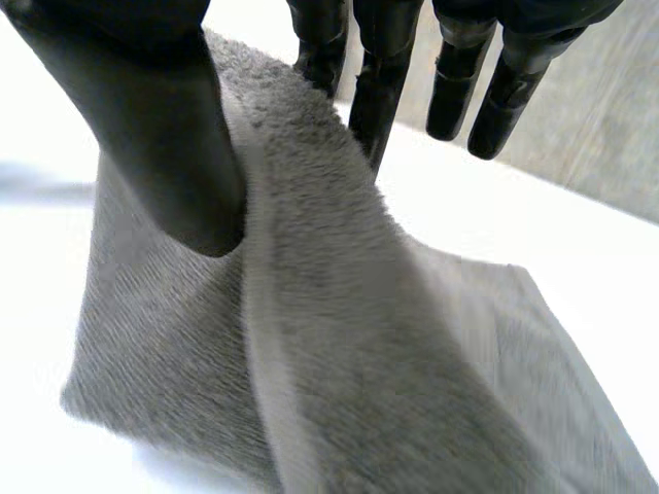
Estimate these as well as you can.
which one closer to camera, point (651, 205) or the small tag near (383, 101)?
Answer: Small tag not visible.
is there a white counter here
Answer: Yes.
